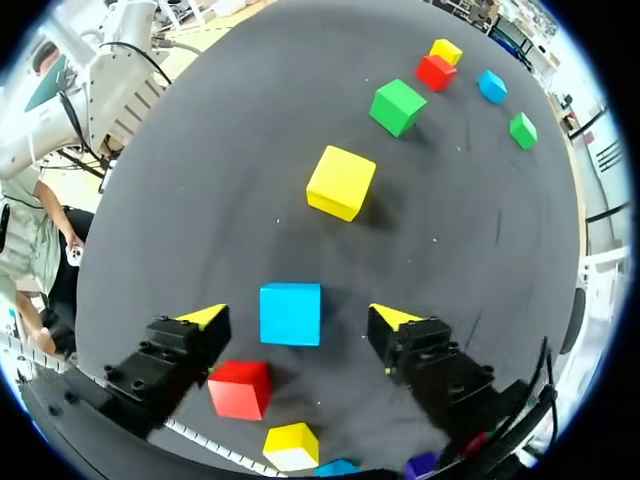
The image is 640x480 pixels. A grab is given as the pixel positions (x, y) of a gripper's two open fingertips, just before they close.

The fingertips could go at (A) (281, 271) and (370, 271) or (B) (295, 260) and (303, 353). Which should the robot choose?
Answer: B

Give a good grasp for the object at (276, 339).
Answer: [[252, 307], [339, 309]]

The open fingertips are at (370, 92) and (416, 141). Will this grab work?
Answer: Yes

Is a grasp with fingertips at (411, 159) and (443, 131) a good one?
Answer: No

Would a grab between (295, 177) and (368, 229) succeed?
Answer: Yes

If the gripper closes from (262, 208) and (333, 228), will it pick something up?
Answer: No

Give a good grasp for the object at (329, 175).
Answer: [[301, 175], [377, 207]]

